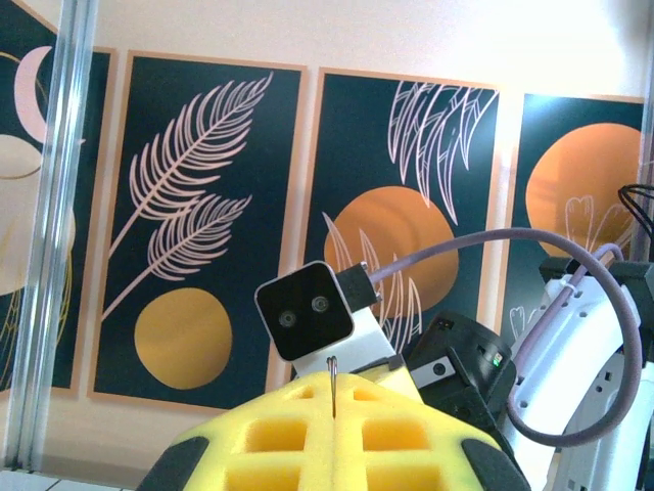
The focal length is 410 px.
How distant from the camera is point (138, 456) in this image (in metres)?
0.71

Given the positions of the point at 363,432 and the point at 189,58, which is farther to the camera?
the point at 189,58

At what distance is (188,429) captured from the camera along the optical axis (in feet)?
2.33

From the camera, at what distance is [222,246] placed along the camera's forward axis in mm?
718

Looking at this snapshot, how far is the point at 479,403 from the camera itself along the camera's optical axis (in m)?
0.18

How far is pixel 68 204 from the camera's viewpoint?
0.72 m

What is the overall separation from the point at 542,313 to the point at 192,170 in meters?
0.60

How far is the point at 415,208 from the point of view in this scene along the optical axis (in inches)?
27.79

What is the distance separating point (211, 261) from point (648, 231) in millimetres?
724

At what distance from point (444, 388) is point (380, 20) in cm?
70.5

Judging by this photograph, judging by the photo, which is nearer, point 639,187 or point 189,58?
point 639,187

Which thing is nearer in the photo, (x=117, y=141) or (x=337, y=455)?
(x=337, y=455)

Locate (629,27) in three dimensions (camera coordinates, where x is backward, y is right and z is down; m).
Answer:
(-0.701, 0.533, -0.385)

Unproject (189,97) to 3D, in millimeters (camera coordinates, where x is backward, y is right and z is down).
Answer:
(-722, -243, -269)

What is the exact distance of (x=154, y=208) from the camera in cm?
72.3

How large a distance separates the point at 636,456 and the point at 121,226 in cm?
77.0

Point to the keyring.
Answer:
(332, 381)

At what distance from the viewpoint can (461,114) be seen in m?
0.71
